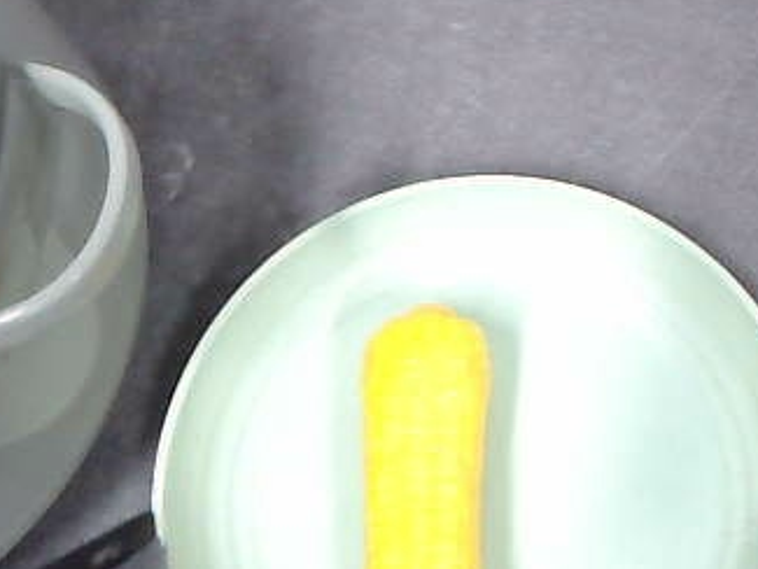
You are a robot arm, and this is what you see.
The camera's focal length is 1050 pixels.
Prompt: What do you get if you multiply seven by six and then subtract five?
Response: Thirty-seven

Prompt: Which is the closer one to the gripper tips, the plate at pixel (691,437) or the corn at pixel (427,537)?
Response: The corn

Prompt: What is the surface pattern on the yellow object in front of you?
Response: Rows of small bumps, like a grid

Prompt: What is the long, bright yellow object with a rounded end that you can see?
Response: It looks like an ear of corn.

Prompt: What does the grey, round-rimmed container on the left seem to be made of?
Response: It seems to be made of smooth, shiny plastic or glazed ceramic.

